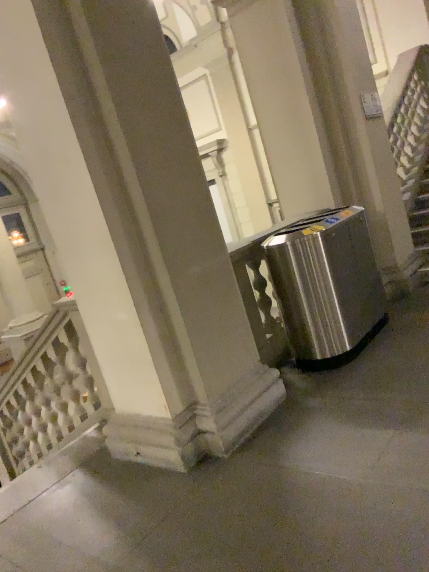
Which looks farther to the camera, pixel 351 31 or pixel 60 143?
pixel 351 31

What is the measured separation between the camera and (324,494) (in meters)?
2.12

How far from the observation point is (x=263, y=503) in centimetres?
219

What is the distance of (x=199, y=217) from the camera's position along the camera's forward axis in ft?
9.48

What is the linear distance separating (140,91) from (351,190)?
8.66ft

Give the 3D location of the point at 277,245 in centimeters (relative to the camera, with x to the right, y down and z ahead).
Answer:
(44, -24, 331)

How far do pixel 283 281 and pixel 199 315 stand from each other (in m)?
0.86

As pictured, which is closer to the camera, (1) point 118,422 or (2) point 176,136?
(2) point 176,136

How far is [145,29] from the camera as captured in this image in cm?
273

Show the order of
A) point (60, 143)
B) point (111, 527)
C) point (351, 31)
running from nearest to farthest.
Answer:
point (111, 527)
point (60, 143)
point (351, 31)

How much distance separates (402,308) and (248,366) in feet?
6.12

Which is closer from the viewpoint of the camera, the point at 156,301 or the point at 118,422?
the point at 156,301

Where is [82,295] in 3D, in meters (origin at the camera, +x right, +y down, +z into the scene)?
(-0.81, 0.09, 2.94)

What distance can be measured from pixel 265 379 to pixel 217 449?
616mm

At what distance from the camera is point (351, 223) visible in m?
3.64

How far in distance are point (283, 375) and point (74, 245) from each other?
1.77 metres

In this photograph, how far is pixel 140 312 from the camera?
2625 millimetres

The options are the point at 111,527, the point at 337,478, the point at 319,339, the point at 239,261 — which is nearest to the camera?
the point at 337,478

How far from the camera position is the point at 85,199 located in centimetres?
258

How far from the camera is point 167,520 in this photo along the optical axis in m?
2.27

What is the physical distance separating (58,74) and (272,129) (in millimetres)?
2656

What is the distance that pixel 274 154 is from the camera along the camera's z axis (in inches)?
188

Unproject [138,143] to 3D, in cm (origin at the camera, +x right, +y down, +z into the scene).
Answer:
(-41, -74, 259)
